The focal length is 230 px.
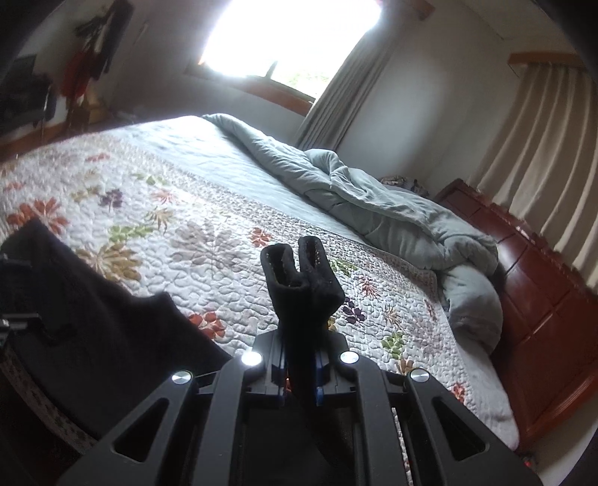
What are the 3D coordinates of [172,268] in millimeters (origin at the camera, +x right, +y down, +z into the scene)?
(-222, 26, 361)

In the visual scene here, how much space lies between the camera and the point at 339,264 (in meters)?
0.660

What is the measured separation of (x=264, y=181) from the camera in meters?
0.994

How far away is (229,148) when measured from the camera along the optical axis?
113.7 cm

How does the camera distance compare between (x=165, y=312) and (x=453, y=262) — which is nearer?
(x=165, y=312)

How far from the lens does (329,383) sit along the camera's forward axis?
0.068 meters

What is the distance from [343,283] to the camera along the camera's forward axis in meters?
0.583

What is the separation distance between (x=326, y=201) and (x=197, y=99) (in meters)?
1.859

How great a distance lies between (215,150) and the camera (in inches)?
41.02

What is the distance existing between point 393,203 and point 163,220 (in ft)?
2.800

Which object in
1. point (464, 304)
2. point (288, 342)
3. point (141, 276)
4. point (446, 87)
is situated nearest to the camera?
point (288, 342)

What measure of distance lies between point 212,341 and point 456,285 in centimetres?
83.7

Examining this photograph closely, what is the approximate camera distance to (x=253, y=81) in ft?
5.530

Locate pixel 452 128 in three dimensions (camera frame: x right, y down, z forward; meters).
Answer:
(1.629, -1.332, 1.738)

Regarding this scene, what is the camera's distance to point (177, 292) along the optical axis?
0.329 metres

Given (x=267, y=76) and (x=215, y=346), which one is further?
(x=267, y=76)

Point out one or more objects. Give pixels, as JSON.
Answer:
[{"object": "wooden headboard", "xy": [542, 299]}, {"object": "window", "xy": [292, 37]}]

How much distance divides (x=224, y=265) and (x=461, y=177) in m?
2.054
